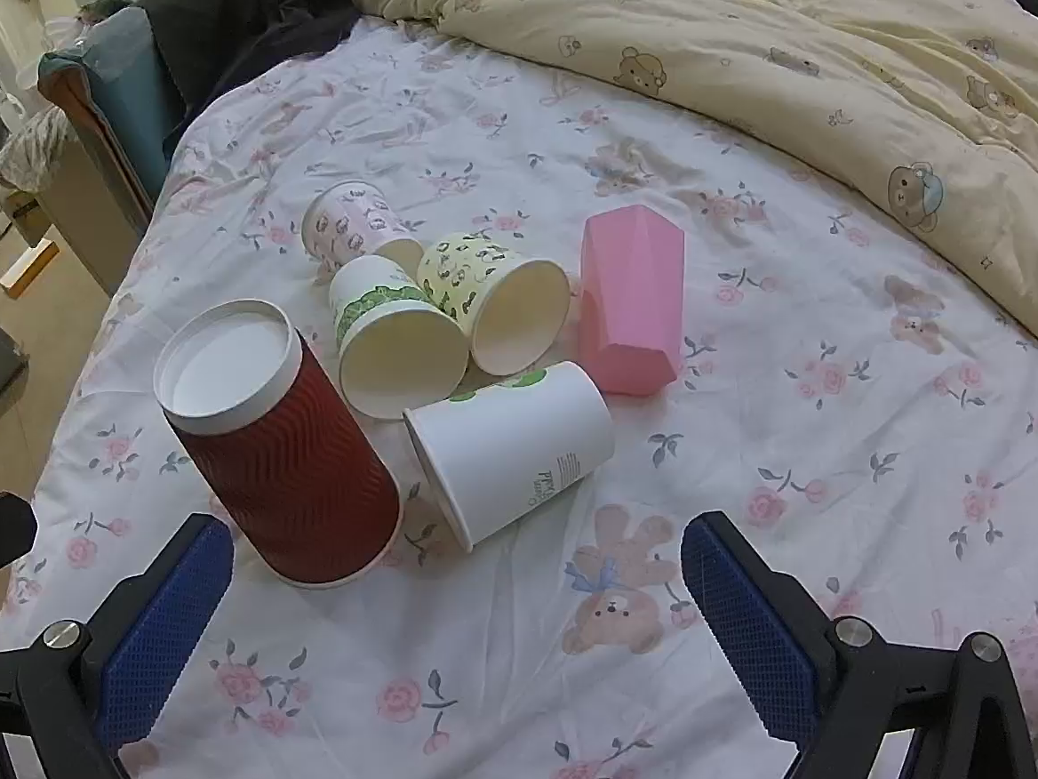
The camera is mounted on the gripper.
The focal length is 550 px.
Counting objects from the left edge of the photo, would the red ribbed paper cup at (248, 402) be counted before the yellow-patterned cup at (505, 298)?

yes

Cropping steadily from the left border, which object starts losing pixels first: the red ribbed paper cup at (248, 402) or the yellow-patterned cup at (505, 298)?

the red ribbed paper cup

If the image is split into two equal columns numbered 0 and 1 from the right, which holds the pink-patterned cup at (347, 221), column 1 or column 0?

column 1

